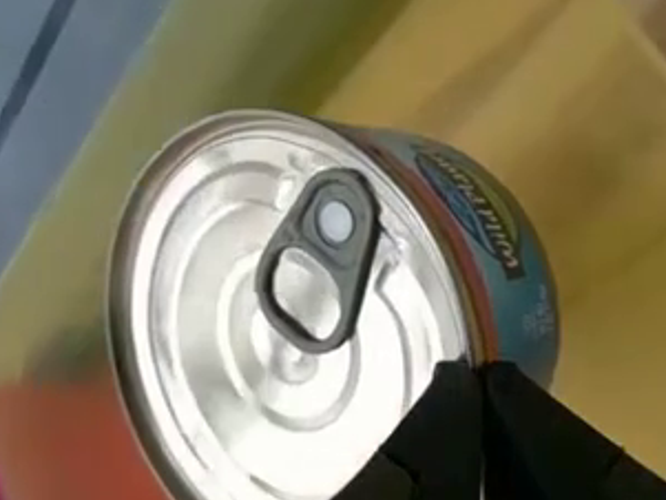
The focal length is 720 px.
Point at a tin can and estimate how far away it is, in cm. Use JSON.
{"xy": [328, 264], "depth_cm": 12.3}
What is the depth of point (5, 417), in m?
0.269
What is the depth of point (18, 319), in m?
0.269
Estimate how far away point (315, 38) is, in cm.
22.4
